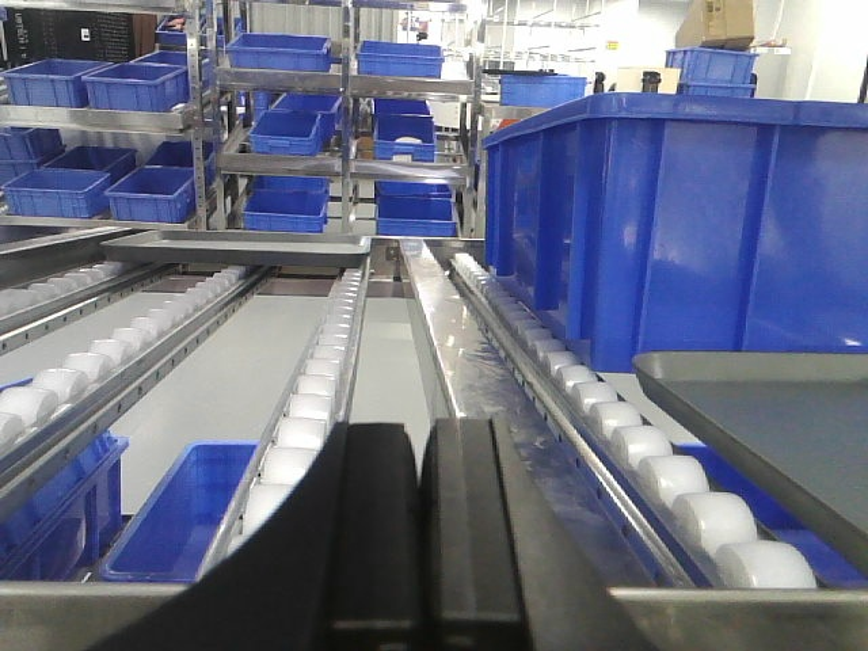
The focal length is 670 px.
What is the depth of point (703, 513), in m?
0.260
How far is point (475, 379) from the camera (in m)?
0.415
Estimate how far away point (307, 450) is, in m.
0.307
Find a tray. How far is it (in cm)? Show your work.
Pixel: (224, 247)
Edges: (102, 244), (368, 251)
Size in pixels = √((368 - 102)² + (251 - 244)²) = 266 px
Actual size ≈ 34.1 cm
Distance = focal length · actual size / size in pixels = 670 · 34.1 / 266 = 85.9 cm
